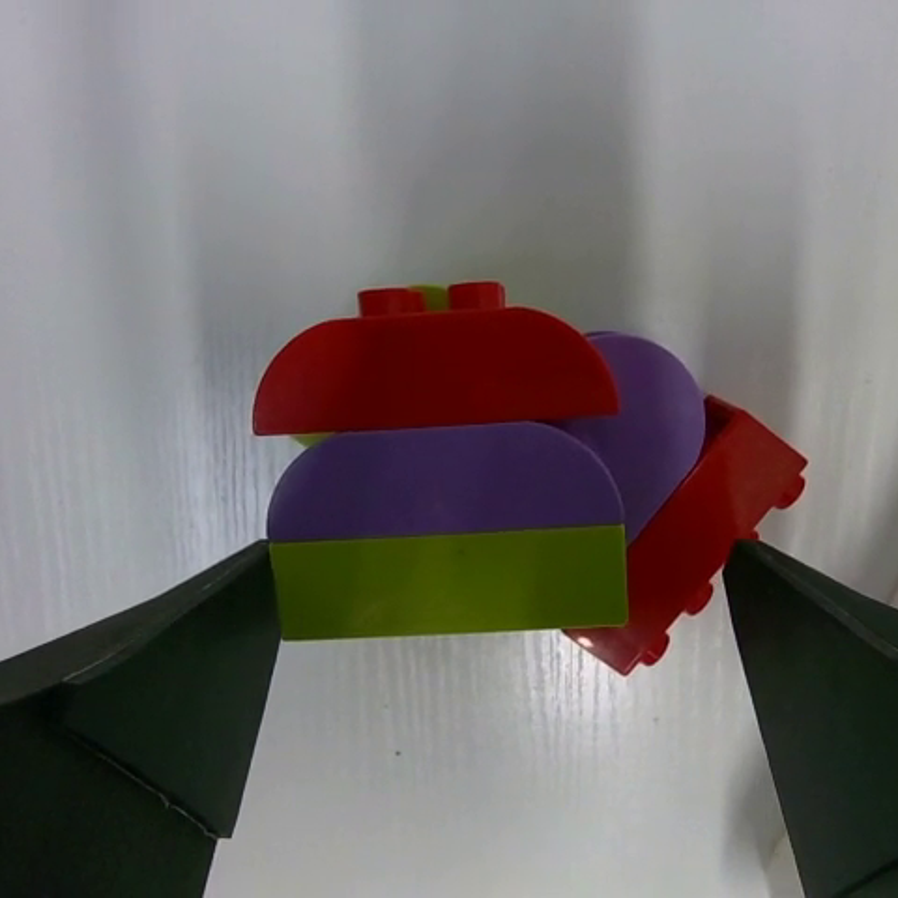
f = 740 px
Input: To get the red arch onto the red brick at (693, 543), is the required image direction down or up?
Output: down
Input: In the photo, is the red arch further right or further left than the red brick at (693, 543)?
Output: left
